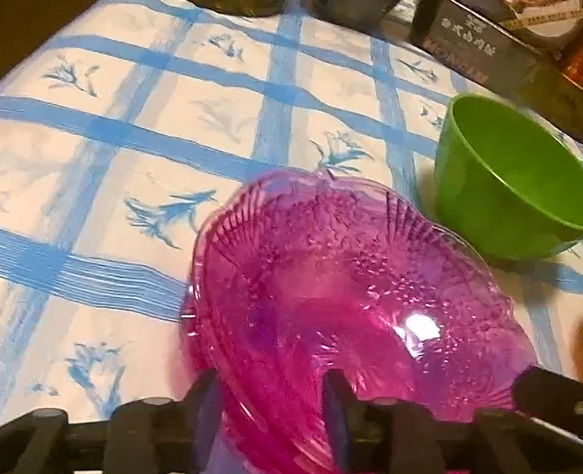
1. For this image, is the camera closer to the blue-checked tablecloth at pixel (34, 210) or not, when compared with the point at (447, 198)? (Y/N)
Y.
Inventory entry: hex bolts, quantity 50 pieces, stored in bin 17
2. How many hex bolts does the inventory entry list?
50 pieces
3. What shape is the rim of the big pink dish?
It is a rounded oval with a wavy, scalloped edge.
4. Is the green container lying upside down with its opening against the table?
No, its opening is facing up and is visible.
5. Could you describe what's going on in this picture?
A shiny, see-through pink bowl sits on a white cloth with blue stripes and leafy prints, with a green cup to its right. Dark gripper parts show along the bottom edge, and some dark objects stand at the back of the table.
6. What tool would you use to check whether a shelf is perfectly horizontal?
A spirit level
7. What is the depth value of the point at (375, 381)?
Around 255 millimeters.
